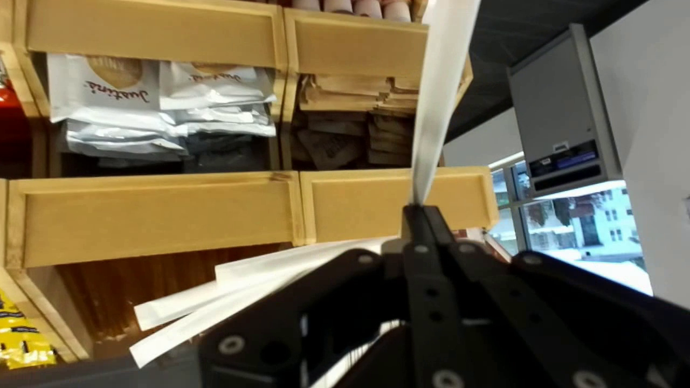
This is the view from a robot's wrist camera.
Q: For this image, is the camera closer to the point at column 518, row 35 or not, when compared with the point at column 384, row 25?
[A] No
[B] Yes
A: A
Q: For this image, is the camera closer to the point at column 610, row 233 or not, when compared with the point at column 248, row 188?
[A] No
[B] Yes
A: A
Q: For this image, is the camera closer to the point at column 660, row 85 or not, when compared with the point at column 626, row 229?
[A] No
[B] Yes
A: B
